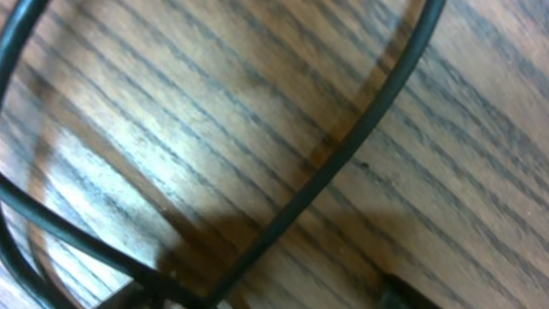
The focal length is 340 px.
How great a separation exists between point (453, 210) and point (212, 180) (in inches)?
2.51

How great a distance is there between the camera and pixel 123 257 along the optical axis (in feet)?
0.311

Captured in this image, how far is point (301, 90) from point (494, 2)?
47 millimetres

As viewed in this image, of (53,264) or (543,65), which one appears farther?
(53,264)

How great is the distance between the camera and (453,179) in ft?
0.283

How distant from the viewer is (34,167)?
3.64 inches

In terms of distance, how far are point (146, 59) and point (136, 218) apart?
43mm

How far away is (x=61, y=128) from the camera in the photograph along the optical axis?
89 mm

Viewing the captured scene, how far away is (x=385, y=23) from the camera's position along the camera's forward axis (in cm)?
7.9

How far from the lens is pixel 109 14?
82mm

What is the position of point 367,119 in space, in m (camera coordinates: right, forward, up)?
(0.022, 0.082, 0.008)

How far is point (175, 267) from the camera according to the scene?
3.81 inches

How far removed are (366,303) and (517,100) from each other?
0.066m

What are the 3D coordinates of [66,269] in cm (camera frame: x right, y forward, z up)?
(-6.1, 9.9, -3.4)

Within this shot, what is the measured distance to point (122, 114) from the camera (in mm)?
88
